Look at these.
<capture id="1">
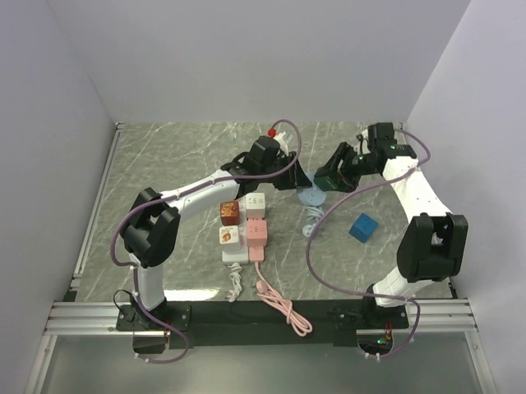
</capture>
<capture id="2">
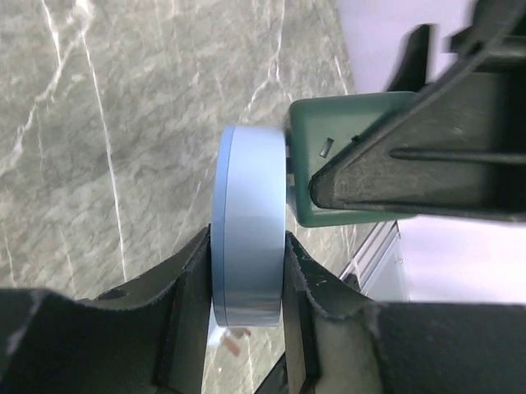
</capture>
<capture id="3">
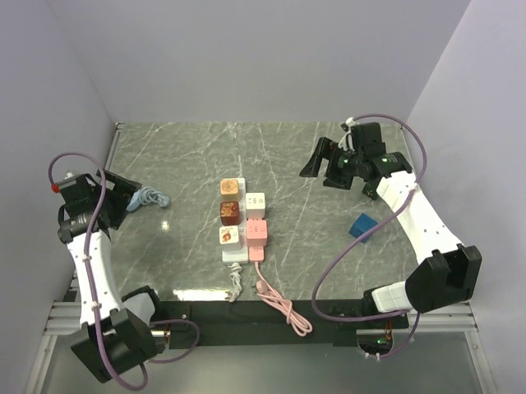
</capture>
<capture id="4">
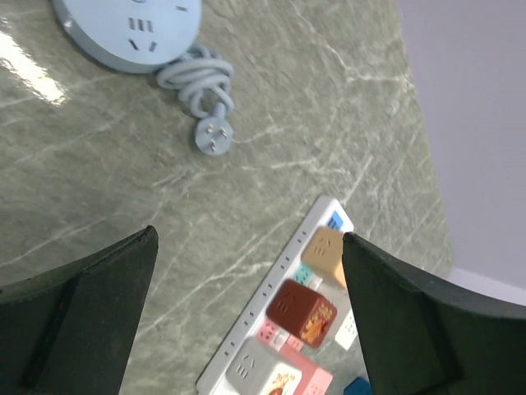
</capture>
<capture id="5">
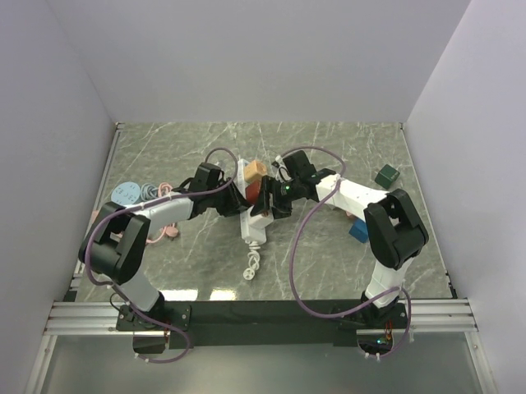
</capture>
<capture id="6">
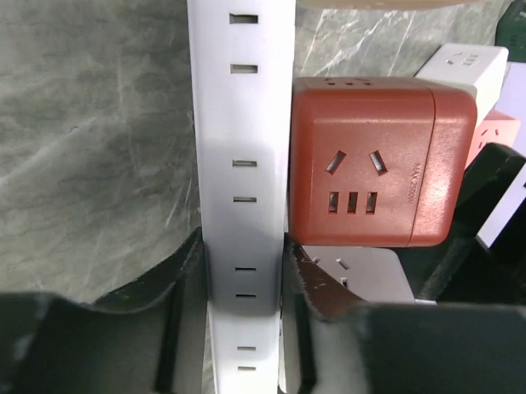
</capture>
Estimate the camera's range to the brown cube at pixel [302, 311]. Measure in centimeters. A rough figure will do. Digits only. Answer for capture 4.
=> 37
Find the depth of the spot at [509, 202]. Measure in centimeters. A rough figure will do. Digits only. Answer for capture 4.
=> 67
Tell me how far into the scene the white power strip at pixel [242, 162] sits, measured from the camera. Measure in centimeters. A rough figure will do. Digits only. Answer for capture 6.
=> 11
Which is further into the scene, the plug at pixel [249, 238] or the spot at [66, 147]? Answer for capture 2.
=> spot at [66, 147]
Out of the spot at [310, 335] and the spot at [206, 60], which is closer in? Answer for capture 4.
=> spot at [206, 60]
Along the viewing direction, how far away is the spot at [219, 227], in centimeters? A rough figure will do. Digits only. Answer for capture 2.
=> 12
